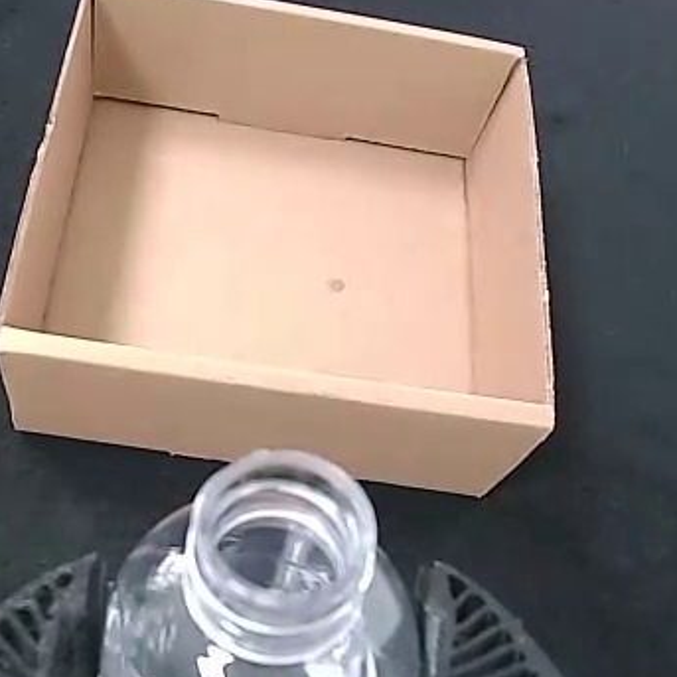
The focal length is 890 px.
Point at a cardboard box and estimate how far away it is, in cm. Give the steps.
Position in the image: (259, 397)
Edges: (26, 195), (546, 273)
Apparent size = √((546 − 26)² + (273 − 195)²) = 526 px
Physical size ≈ 14.9 cm
Distance = focal length × physical size / apparent size = 890 × 14.9 / 526 = 25.2 cm
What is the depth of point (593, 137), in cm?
35.0
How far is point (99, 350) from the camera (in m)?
0.231
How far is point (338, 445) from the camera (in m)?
0.256
